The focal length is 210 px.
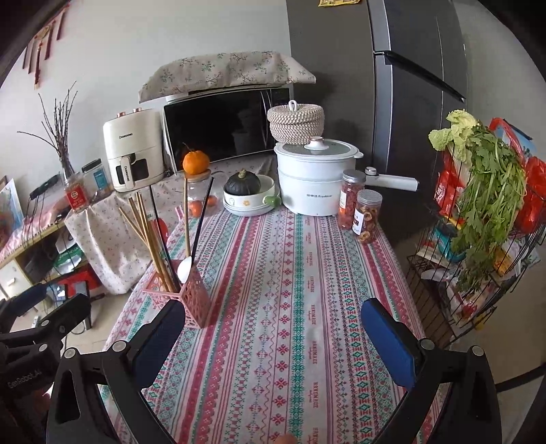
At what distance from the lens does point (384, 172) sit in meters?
0.599

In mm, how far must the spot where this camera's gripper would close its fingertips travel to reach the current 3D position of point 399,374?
86

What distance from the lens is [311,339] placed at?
30.0 centimetres

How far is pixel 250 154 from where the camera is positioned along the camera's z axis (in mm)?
751

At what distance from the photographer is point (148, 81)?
39.0cm

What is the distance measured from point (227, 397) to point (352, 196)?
1.529 feet

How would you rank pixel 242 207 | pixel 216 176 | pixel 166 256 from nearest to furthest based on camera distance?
pixel 166 256, pixel 242 207, pixel 216 176

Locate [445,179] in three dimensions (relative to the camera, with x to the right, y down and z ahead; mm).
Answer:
(394, -140, 350)

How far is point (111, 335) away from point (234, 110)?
716 millimetres

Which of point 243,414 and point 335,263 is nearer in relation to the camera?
point 243,414

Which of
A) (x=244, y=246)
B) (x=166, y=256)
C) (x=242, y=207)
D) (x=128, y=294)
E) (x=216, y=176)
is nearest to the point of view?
(x=166, y=256)

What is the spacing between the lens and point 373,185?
1.776ft

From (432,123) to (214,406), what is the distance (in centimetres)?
106.4

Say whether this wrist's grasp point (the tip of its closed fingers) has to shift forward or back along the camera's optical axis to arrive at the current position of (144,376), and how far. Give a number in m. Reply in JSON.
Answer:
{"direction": "back", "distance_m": 0.071}

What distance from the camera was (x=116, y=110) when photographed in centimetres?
60.2

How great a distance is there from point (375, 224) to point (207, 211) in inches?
18.77

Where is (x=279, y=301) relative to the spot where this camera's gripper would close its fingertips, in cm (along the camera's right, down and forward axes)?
(0.8, 7.3, 23.8)

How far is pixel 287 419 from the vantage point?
0.645 ft

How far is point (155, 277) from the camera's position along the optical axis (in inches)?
11.80

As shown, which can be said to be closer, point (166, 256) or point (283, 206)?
point (166, 256)

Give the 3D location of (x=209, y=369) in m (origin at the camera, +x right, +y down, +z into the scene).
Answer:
(-0.099, 0.196, 0.265)

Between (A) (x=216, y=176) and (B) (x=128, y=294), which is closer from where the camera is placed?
(A) (x=216, y=176)

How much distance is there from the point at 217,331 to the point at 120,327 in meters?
0.212

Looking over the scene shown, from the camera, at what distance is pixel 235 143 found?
67.3 centimetres

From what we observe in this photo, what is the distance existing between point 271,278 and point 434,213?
416 millimetres

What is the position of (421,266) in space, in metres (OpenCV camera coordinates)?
(0.426, 0.077, 0.498)

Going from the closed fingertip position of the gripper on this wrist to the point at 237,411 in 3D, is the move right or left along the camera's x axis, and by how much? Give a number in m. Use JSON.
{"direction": "left", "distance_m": 0.050}
